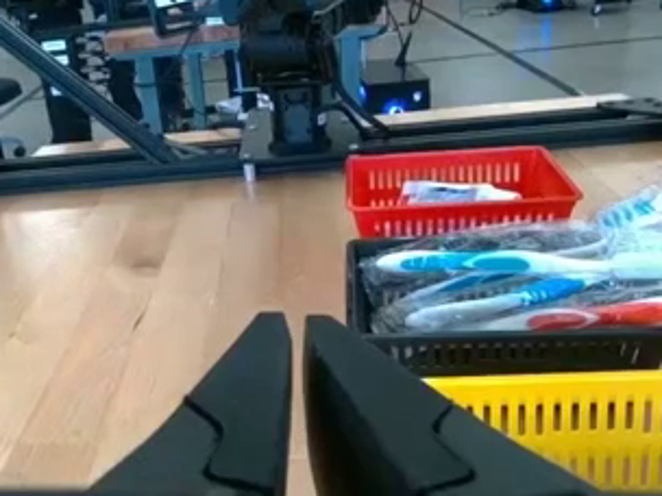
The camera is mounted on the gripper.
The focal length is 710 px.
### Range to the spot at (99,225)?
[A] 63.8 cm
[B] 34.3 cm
[A] 63.8 cm

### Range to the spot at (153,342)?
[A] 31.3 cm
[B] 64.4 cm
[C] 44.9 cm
[C] 44.9 cm

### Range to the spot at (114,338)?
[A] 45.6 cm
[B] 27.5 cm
[A] 45.6 cm

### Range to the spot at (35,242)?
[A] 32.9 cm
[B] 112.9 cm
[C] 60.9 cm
[C] 60.9 cm

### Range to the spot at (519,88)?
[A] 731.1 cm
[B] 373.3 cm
[B] 373.3 cm

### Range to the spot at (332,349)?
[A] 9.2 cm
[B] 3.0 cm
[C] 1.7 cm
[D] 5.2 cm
[A] 9.2 cm

